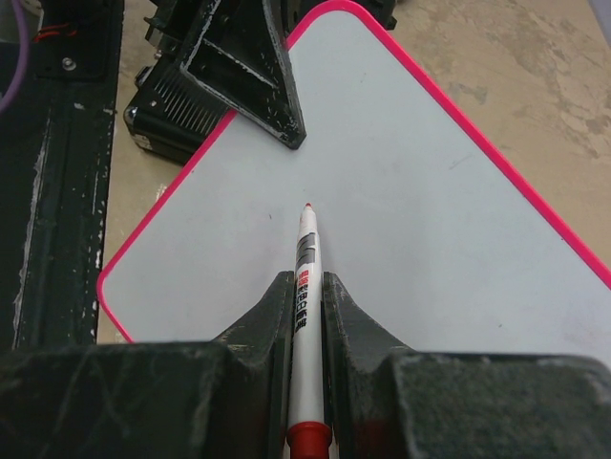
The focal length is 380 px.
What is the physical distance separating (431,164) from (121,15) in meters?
0.45

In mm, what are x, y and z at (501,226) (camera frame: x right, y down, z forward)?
(103, -5, 203)

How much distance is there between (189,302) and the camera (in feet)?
0.87

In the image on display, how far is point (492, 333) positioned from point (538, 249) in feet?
0.17

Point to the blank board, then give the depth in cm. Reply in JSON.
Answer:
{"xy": [430, 229], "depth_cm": 21.2}

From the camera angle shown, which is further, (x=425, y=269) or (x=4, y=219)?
(x=4, y=219)

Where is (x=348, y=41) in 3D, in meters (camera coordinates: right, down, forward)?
(0.020, -0.108, 0.208)

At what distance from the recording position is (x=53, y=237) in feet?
1.15

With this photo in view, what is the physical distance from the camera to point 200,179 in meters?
0.25

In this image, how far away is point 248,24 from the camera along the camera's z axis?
0.21 meters

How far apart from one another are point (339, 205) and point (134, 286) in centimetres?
17.2

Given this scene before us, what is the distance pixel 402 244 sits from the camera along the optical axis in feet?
0.71

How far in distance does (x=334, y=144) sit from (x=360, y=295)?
0.297 ft

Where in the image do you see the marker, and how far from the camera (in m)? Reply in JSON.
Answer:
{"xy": [305, 287], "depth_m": 0.128}

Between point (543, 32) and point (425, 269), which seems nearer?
point (425, 269)

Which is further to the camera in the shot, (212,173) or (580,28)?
(580,28)

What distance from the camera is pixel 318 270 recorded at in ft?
0.46

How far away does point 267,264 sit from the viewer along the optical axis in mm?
242

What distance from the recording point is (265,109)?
220mm
